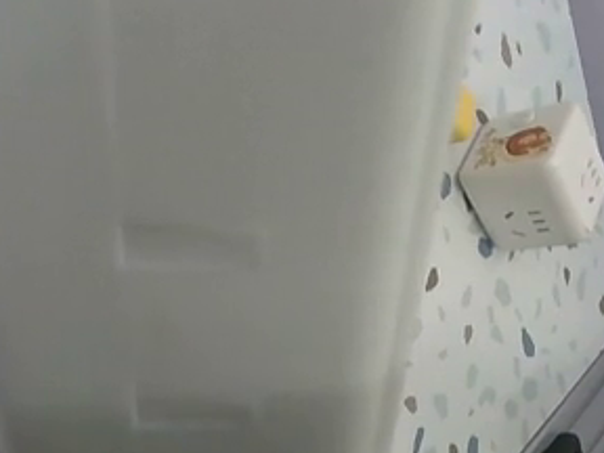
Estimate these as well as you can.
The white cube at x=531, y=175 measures 7.5 cm across.
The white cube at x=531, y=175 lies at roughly 41.8 cm from the camera.
